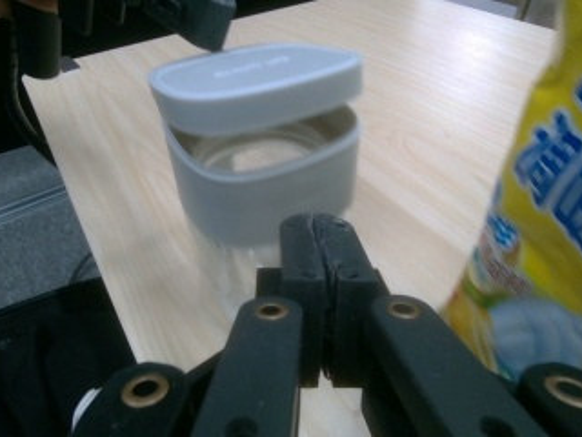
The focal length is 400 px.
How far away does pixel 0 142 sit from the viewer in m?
1.184

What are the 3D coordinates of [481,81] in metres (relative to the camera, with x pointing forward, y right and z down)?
(0.413, 0.195, -0.142)

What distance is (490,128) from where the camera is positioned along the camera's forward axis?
348mm

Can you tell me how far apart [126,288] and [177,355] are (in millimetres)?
57

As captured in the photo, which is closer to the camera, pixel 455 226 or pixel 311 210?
pixel 311 210

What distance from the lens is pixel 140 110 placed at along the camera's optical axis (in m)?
0.382

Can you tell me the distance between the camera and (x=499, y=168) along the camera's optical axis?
1.003 ft

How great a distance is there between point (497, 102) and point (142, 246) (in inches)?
13.45

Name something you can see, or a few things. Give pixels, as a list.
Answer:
- lid [255, 86]

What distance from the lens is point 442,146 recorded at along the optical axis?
328 mm

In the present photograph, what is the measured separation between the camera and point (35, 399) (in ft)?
0.863

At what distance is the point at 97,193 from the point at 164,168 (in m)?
0.054

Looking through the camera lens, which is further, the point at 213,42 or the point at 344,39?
the point at 344,39

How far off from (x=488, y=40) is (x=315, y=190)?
1.530 feet

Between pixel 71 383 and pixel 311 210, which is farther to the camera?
pixel 71 383

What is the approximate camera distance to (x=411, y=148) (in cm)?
32.7

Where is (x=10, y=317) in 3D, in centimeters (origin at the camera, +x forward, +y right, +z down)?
(41.2, -30.3, 10.7)

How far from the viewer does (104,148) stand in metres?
0.334
